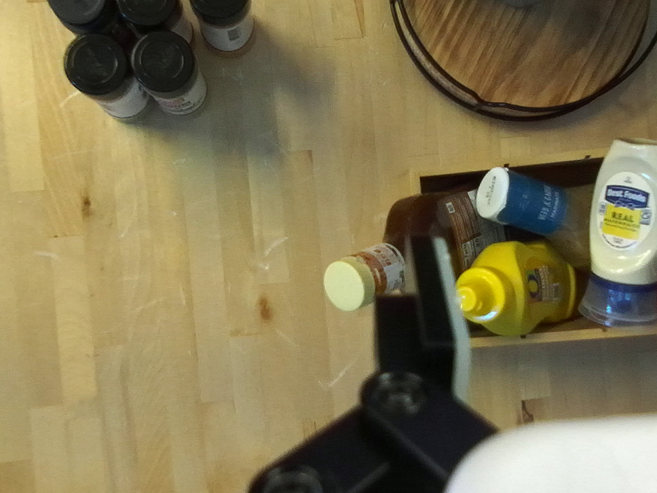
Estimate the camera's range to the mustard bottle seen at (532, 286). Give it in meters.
0.531
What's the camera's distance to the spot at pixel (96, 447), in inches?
24.0
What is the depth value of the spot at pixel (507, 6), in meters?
0.611
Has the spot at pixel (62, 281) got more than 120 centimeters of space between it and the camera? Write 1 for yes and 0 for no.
0
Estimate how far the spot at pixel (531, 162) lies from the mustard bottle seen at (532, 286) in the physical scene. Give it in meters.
0.097
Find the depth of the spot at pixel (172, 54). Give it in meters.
0.509
